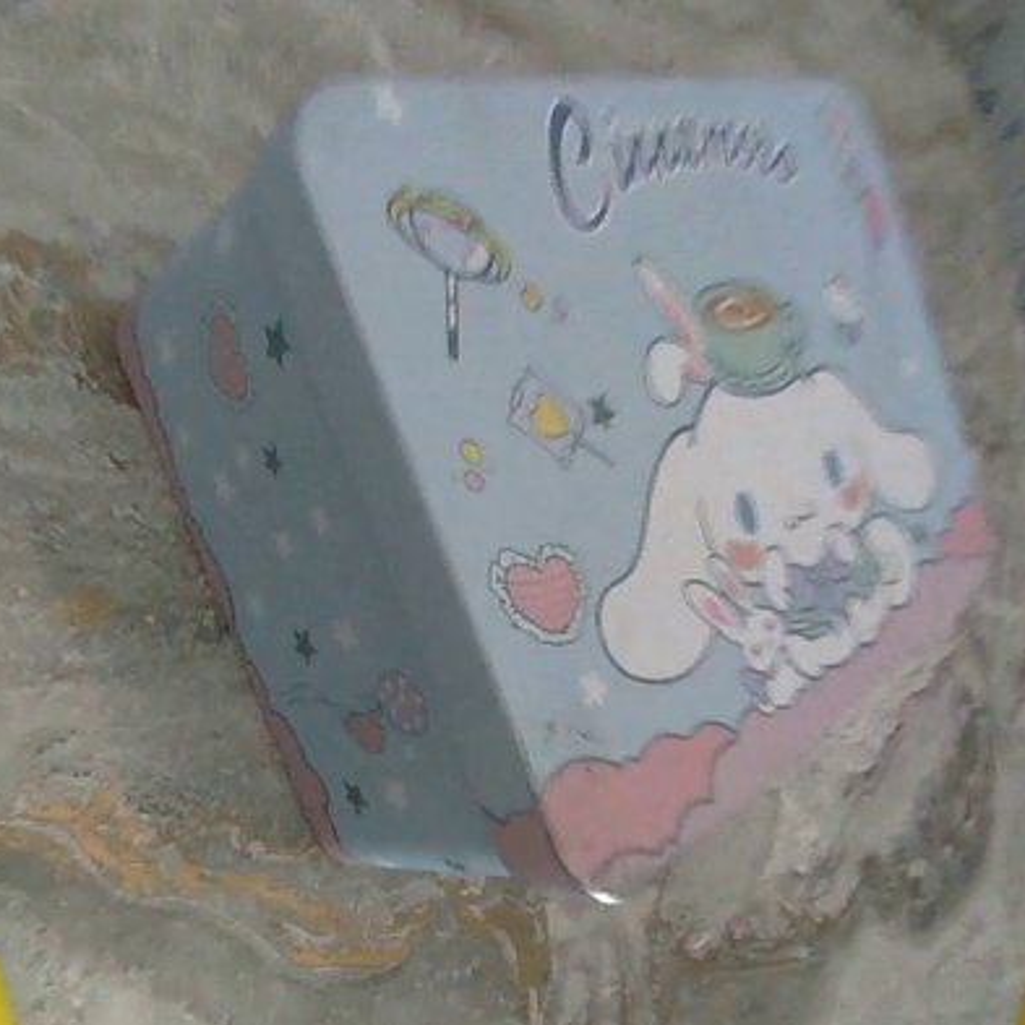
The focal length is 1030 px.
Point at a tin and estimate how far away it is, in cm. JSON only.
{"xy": [590, 470], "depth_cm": 16.7}
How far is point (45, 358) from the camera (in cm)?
18.7
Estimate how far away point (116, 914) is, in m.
0.181
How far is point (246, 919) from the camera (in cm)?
19.7
